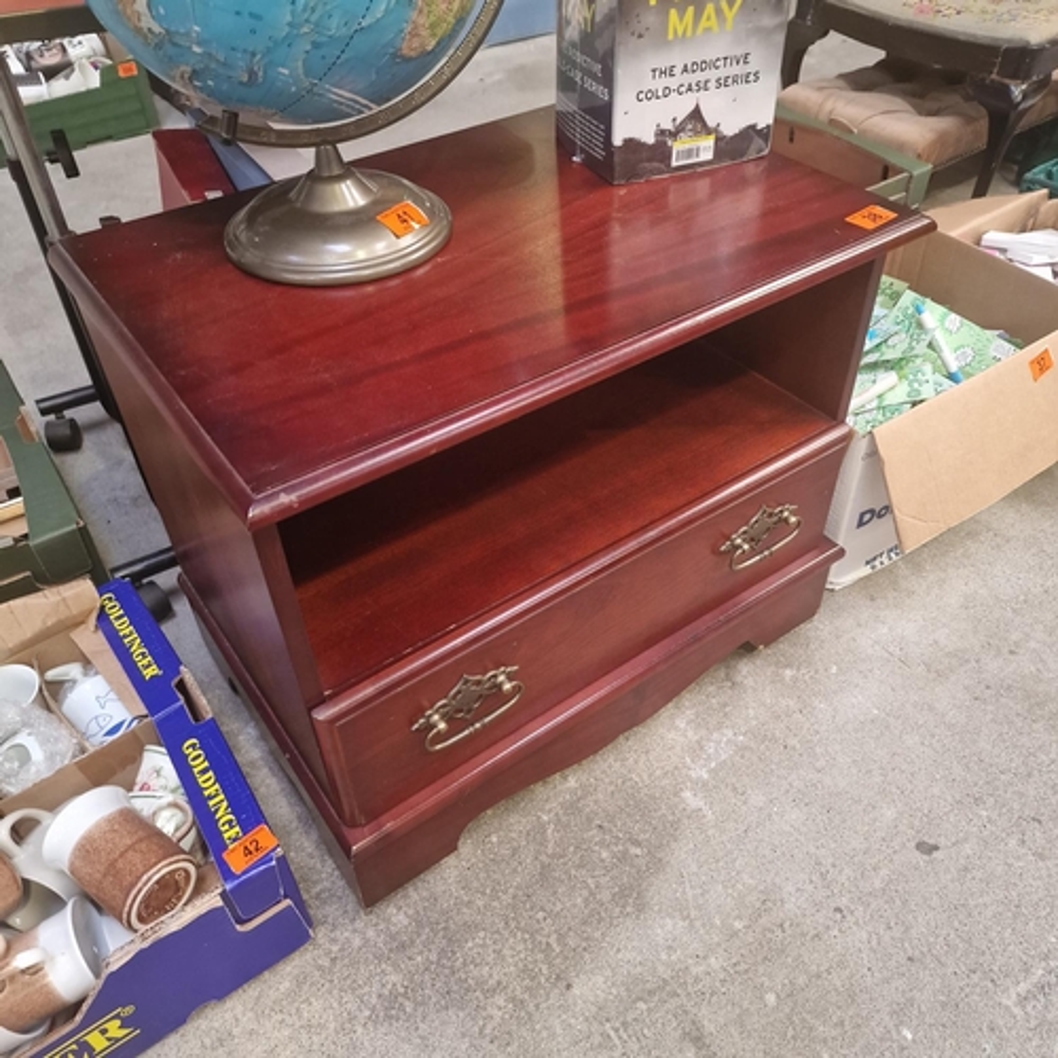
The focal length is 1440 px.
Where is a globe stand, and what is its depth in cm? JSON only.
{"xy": [337, 227], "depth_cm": 98.8}
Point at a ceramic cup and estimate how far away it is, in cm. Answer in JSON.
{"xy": [119, 858], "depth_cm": 101.6}
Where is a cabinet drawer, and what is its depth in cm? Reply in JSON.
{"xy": [568, 635], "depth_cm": 109.2}
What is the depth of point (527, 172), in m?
1.118
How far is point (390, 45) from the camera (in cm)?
89.2
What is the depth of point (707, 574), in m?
1.177
